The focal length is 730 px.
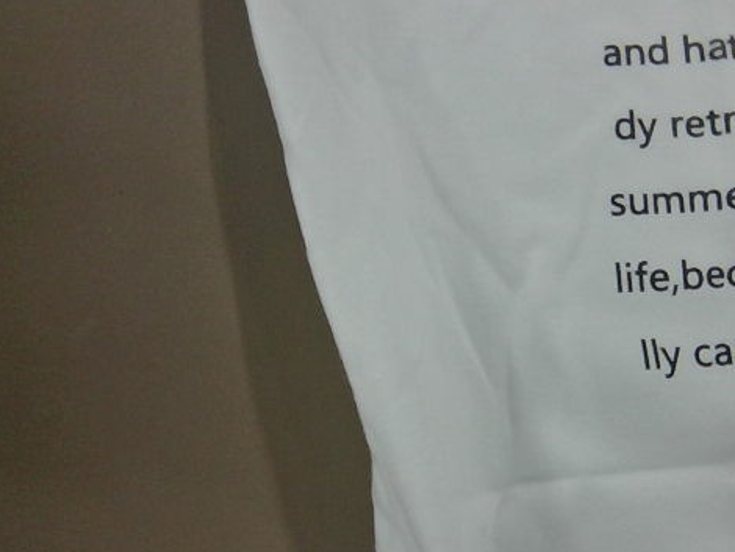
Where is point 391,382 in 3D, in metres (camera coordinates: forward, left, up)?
(0.189, -0.006, -0.028)

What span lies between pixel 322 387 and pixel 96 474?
6.4 centimetres

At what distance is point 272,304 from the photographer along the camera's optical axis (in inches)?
8.00

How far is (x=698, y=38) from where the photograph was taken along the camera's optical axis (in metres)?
0.21

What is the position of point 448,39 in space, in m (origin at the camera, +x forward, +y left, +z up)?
(0.213, -0.023, 0.069)

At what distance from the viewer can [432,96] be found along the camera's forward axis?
0.21 meters

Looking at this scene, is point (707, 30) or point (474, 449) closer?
point (474, 449)

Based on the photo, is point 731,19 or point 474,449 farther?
point 731,19

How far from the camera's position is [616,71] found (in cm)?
21.3

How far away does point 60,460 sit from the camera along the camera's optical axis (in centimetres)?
19.7

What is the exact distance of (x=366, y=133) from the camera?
8.16 inches

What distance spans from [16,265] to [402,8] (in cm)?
12.9

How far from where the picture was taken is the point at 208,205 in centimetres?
20.6

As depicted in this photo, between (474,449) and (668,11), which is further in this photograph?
(668,11)

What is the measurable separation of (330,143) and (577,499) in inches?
4.73

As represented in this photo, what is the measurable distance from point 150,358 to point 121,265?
0.03 metres

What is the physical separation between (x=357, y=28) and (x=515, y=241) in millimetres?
76

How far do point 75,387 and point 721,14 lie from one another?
0.21 m

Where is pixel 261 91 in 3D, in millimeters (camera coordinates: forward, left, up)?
(211, 30, 52)

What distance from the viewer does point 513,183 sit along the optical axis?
20.7 centimetres

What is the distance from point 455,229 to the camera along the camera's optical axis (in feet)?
0.67
